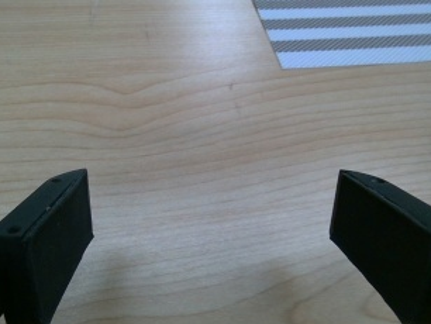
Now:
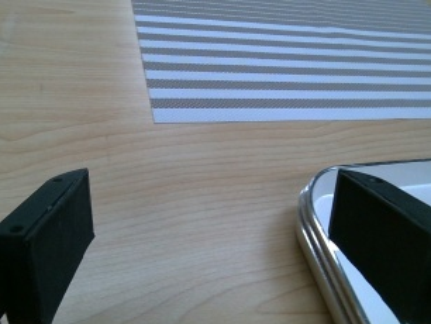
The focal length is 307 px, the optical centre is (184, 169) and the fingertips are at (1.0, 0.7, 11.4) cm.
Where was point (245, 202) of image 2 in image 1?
[414, 160]
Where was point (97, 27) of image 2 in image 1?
out of view
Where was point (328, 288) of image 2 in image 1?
out of view
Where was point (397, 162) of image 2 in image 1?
out of view
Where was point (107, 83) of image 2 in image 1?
[219, 27]
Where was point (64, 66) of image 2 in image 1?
[167, 11]
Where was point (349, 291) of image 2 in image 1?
out of view
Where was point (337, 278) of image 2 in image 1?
out of view
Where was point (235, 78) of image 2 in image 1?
[367, 12]
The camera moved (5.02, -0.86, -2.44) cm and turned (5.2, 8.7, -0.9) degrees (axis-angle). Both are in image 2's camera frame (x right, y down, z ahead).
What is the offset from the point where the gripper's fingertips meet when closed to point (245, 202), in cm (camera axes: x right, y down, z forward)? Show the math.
Match in image 1: (414, 160)
Lens distortion: small
With the camera's turn undone = (414, 160) rotated by (-5.2, -8.7, 0.9) degrees = (348, 190)
Disparity in x = 348 − 245 = 103 px
Pixels from centre = 348 − 184 = 164 px
Depth = (focal length × move right − pixels from centre × move ahead) / disparity = (307 × 5.02 − 164 × (-2.44)) / 103 = (1541.14 − (-400.16)) / 103 = 1941.3 / 103 = 18.8 cm
Right of the camera = (x − centre x) × depth / focal length = (245 − 184) × 18.8 / 307 = 3.7 cm
Down from the camera = (y − centre y) × depth / focal length = (202 − 169) × 18.8 / 307 = 2.0 cm
Offset = (right, down, depth) − fingertips = (3.7, 2.0, 18.8) − (1.0, 0.7, 11.4) = (2.7, 1.3, 7.4) cm
Between the fingers? no
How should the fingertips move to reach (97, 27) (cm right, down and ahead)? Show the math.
Match in image 1: out of view, so can't triangulate
Depth ≈ 27.4 cm
Right of the camera = (x − centre x) × depth / focal length = (97 − 184) × 27.4 / 307 = -7.8 cm
Down from the camera = (y − centre y) × depth / focal length = (27 − 169) × 27.4 / 307 = -12.7 cm
Offset = (right, down, depth) − fingertips = (-7.8, -12.7, 27.4) − (1.0, 0.7, 11.4) = (-8.8, -13.4, 16.0) cm
Between the fingers? no
